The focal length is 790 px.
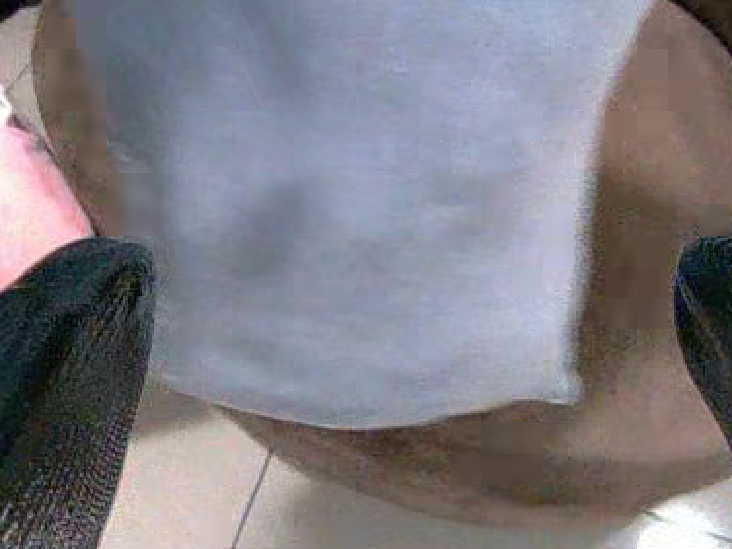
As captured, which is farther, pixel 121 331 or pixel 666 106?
pixel 666 106

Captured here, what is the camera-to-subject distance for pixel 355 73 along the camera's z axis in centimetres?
27.4

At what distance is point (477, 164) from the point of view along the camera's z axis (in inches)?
12.08

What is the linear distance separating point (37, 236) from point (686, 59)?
586 millimetres

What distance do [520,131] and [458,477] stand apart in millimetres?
386

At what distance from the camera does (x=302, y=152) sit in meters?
0.302

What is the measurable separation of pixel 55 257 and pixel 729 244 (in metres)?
0.078

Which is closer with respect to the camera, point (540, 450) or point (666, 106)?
point (540, 450)

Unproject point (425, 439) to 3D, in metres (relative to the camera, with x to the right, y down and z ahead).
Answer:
(0.040, 0.113, 0.567)

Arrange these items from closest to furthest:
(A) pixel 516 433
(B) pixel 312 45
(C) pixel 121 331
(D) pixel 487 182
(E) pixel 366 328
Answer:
1. (C) pixel 121 331
2. (B) pixel 312 45
3. (D) pixel 487 182
4. (E) pixel 366 328
5. (A) pixel 516 433

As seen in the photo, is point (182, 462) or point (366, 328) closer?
point (366, 328)

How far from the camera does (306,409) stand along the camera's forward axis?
1.426 ft

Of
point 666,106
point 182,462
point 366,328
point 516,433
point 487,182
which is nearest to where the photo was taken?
point 487,182

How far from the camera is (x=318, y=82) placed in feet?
0.912

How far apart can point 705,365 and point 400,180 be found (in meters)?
0.217

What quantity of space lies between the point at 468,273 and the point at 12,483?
306mm

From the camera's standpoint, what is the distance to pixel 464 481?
0.626m

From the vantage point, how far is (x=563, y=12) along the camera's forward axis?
26.0cm

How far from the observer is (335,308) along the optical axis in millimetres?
374

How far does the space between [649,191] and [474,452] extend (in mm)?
236

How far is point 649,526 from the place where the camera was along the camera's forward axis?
0.897 metres

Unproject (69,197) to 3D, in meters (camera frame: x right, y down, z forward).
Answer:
(-0.250, -0.065, 0.656)

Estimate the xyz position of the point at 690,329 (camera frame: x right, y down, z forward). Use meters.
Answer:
(0.042, 0.007, 0.104)
